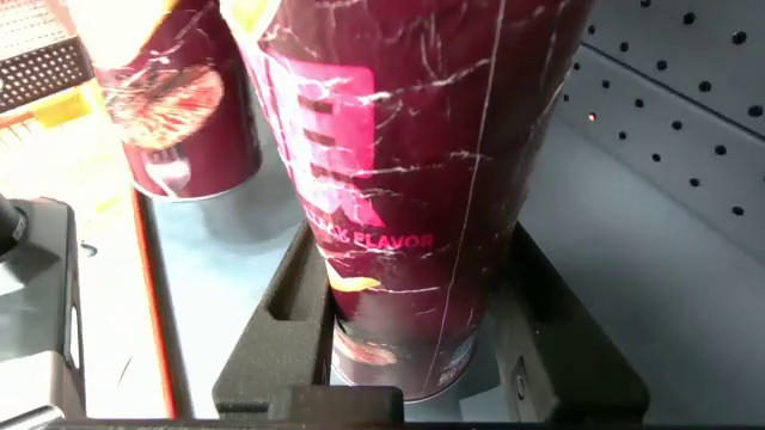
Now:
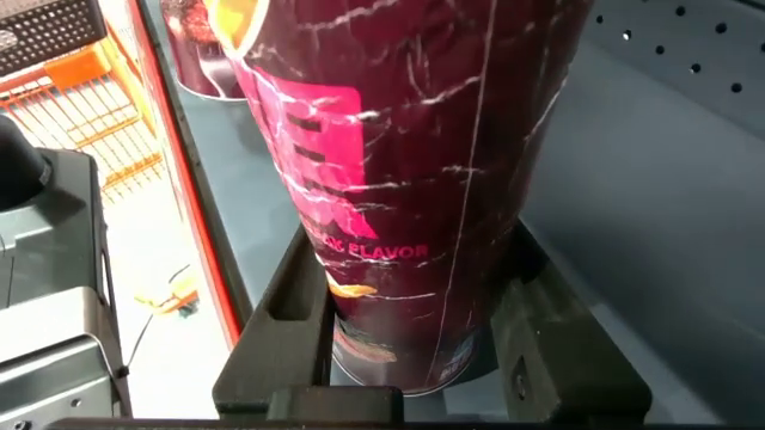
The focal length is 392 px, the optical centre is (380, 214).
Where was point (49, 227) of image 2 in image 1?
[20, 285]
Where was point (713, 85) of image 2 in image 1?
[670, 176]
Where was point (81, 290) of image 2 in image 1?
[49, 356]
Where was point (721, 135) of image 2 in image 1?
[679, 227]
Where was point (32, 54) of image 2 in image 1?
[19, 96]
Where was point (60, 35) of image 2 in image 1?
[47, 78]
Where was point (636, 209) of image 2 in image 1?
[592, 310]
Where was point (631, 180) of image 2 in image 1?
[589, 277]
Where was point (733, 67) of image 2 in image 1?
[687, 163]
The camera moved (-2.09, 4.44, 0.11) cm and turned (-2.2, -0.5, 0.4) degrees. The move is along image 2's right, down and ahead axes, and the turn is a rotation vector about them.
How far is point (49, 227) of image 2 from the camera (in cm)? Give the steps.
Same point in image 1: (20, 285)
Lens distortion: small
With the camera's turn undone = (20, 285) rotated by (2.2, 0.5, -0.4) degrees = (29, 272)
Disparity in y = 272 - 227 = 45 px
Pixels from centre = 272 - 214 = 58 px
Depth = (focal length * move down - pixels from centre * move ahead) / disparity = (392 * 4.44 - 58 * 0.11) / 45 = (1740.48 - 6.38) / 45 = 1734.1 / 45 = 38.5 cm
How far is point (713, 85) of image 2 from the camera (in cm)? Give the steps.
Same point in image 1: (670, 176)
Lens distortion: small
With the camera's turn undone = (670, 176) rotated by (2.2, 0.5, -0.4) degrees = (676, 158)
Disparity in y = 158 - 85 = 73 px
Pixels from centre = 158 - 214 = -56 px
Depth = (focal length * move down - pixels from centre * move ahead) / disparity = (392 * 4.44 - (-56) * 0.11) / 73 = (1740.48 - (-6.16)) / 73 = 1746.64 / 73 = 23.9 cm
